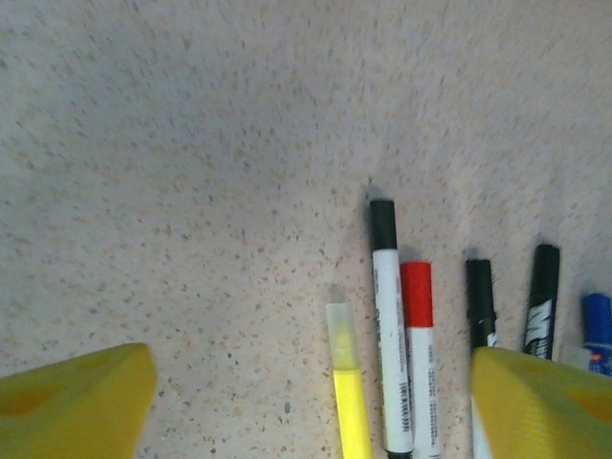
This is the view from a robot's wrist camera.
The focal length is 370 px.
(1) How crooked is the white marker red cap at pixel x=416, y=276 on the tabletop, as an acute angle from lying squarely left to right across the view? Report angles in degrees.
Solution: 90
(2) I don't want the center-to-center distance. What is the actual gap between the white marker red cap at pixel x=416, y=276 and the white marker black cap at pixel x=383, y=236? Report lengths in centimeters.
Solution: 1.1
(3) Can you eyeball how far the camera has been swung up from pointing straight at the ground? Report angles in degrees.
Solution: 19
